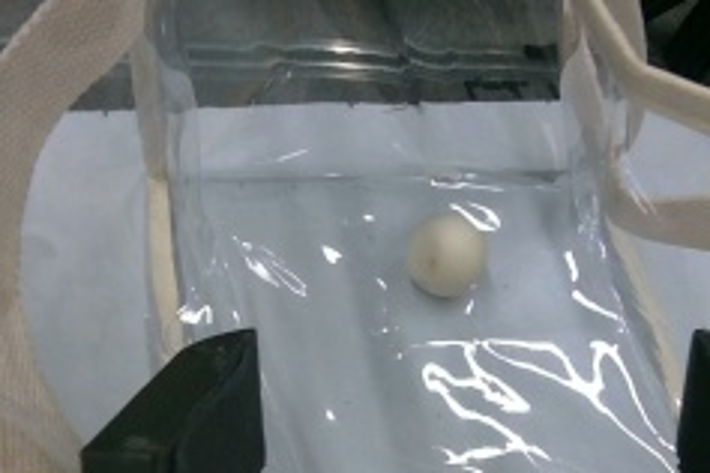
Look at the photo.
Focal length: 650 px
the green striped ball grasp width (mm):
no green striped ball in view
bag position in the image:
x=384, y=423
